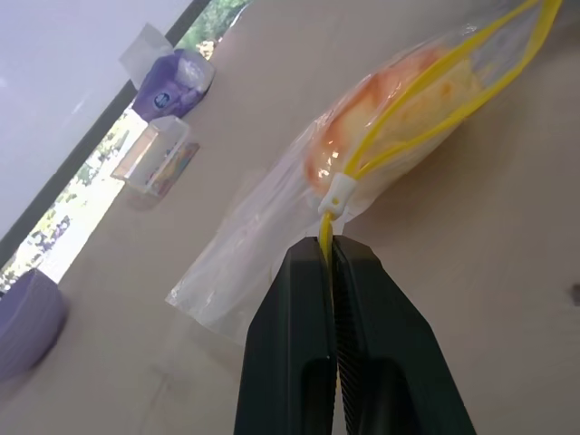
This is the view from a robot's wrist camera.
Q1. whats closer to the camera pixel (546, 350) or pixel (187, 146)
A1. Pixel (546, 350).

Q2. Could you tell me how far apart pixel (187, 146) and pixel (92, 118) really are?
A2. Approximately 48.2 centimeters.

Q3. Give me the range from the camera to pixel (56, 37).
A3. Approximately 70.7 centimeters.

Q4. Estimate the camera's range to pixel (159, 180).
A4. Approximately 40.4 centimeters.

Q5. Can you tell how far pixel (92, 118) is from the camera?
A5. Approximately 76.1 centimeters.

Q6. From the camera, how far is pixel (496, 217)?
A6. Approximately 13.4 centimeters.

